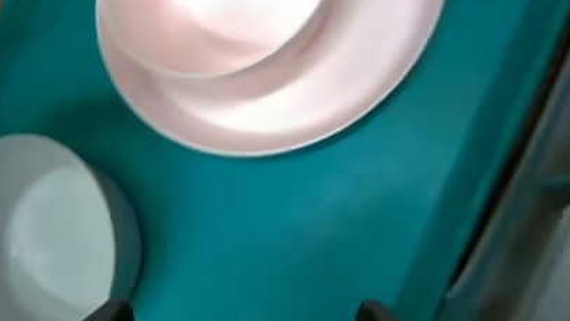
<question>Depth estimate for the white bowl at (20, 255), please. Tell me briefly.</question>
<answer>Looks like 26.7 cm.</answer>
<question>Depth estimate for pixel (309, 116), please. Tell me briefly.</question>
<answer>Looks like 23.1 cm.</answer>
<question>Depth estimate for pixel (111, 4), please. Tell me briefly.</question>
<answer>Looks like 21.7 cm.</answer>
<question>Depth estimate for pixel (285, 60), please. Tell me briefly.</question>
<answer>Looks like 22.9 cm.</answer>
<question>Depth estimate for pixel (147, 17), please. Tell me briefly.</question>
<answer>Looks like 24.3 cm.</answer>
